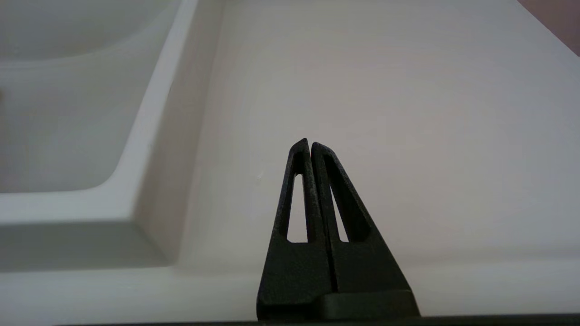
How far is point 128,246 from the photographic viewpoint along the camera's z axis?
6.51 inches

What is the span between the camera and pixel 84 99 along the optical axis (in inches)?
12.18

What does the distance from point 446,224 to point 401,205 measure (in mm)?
33

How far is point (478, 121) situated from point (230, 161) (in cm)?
22.6

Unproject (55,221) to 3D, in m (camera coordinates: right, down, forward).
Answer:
(-0.113, 0.027, 0.137)

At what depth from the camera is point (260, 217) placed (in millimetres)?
215

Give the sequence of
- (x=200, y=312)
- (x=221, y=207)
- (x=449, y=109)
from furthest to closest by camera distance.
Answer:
(x=449, y=109), (x=221, y=207), (x=200, y=312)

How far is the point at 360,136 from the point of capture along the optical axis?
0.846 ft

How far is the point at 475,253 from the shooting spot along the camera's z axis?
0.195 metres

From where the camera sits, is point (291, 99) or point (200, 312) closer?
point (200, 312)

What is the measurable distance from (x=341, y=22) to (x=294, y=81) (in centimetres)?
13.0

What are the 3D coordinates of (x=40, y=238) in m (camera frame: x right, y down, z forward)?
(-0.132, 0.039, 0.151)

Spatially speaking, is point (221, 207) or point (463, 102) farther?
point (463, 102)

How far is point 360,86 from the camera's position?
297 mm

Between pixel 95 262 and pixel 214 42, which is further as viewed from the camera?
pixel 214 42

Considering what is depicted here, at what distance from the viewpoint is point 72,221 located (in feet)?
0.452

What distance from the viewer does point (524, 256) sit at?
192 millimetres

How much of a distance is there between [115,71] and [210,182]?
21.2cm

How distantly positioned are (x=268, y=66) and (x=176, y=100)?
0.146 m

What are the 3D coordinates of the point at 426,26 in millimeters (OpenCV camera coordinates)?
(168, -172, 361)

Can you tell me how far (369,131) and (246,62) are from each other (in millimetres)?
160

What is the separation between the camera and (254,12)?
0.388 meters

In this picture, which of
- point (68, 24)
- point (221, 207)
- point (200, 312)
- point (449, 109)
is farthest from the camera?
point (68, 24)
